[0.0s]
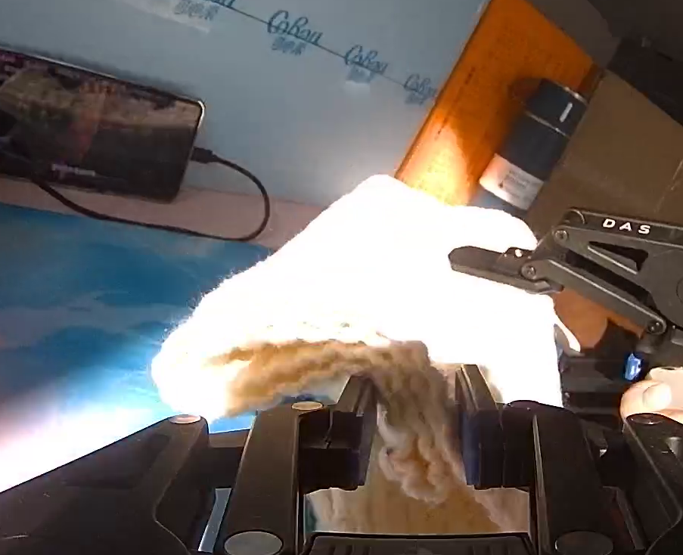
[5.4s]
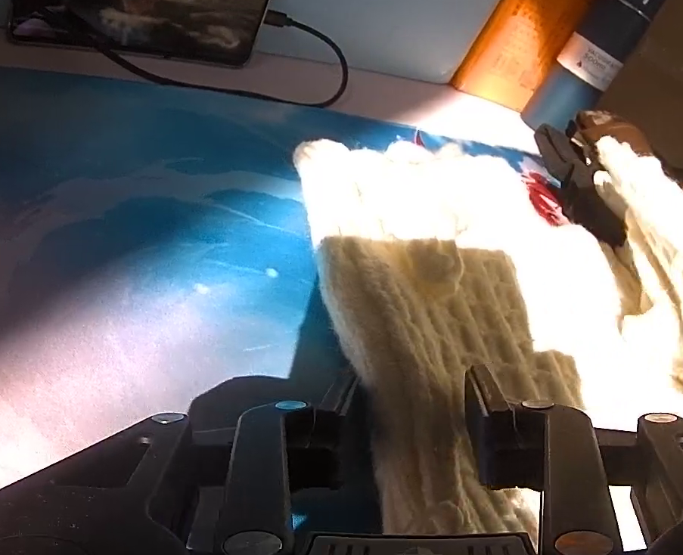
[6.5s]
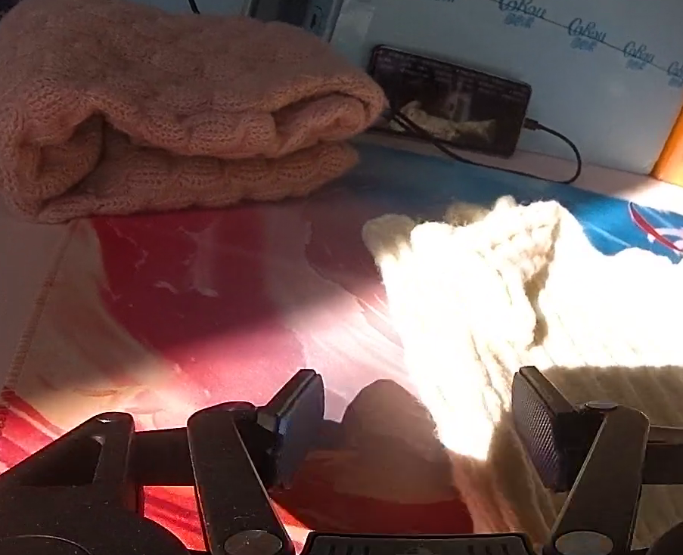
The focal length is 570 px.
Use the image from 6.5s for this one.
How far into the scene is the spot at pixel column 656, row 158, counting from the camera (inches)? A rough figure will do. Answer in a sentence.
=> The spot at pixel column 656, row 158 is at a depth of 24 inches.
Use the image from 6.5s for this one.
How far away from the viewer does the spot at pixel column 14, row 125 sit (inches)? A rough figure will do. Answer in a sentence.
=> The camera is separated from the spot at pixel column 14, row 125 by 7 inches.
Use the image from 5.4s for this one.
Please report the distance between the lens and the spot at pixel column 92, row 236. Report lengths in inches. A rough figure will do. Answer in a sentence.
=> Measured from the camera, the spot at pixel column 92, row 236 is 7 inches away.
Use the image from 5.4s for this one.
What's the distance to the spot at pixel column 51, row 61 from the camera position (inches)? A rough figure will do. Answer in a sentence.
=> Measured from the camera, the spot at pixel column 51, row 61 is 10 inches away.
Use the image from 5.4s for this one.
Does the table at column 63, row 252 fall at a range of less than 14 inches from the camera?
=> Yes.
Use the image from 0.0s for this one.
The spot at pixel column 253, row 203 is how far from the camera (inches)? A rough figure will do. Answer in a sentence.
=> From the lens, the spot at pixel column 253, row 203 is about 17 inches away.
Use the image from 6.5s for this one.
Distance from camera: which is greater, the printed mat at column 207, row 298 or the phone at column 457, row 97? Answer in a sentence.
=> Depth comparison of the printed mat at column 207, row 298 and the phone at column 457, row 97: the farther is the phone.
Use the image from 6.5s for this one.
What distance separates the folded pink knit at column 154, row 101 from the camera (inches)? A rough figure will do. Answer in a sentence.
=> The photo places the folded pink knit at column 154, row 101 at a depth of 9 inches.
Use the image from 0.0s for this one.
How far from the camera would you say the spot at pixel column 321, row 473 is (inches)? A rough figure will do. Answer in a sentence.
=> The spot at pixel column 321, row 473 is at a depth of 4 inches.
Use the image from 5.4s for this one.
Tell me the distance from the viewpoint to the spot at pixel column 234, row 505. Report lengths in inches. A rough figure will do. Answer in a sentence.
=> From the lens, the spot at pixel column 234, row 505 is about 3 inches away.
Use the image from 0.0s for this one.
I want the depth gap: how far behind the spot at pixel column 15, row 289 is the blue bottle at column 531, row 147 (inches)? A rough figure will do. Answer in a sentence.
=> From the viewpoint, the blue bottle at column 531, row 147 is farther than the spot at pixel column 15, row 289 by approximately 14 inches.
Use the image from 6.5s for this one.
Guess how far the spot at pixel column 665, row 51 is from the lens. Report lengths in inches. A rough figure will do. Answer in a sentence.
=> Relative to the camera, the spot at pixel column 665, row 51 sits at a depth of 20 inches.
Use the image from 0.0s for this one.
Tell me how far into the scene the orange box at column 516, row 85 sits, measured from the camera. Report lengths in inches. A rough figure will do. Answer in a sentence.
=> Along the camera's viewing axis, the orange box at column 516, row 85 is 23 inches out.
